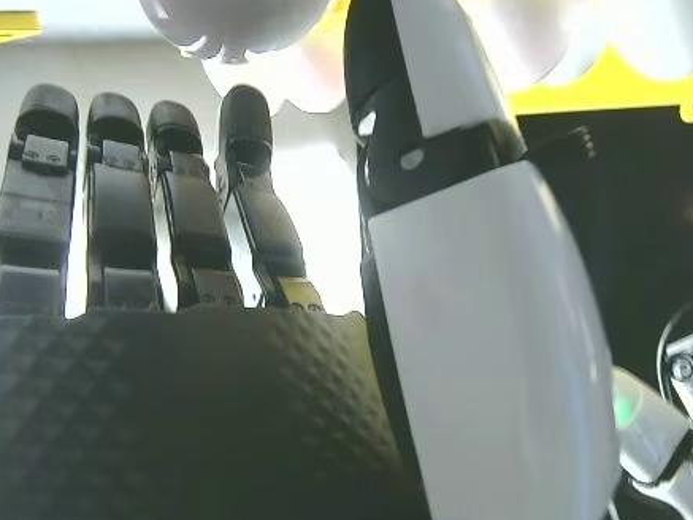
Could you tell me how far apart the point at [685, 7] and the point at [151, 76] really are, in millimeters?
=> Roughly 337 millimeters.
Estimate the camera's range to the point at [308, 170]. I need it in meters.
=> Roughly 0.455 meters.
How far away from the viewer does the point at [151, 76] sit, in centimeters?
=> Roughly 36.6 centimeters.
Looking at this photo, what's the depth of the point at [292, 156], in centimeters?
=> Roughly 44.5 centimeters.
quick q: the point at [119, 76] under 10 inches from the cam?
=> No.
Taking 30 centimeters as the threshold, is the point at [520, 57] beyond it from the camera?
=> No.
